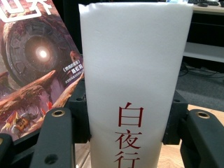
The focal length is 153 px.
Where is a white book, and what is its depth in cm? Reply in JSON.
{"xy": [136, 80], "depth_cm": 6.0}
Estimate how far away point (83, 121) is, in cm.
8.0
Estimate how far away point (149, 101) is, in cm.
6.5
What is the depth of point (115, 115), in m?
0.069
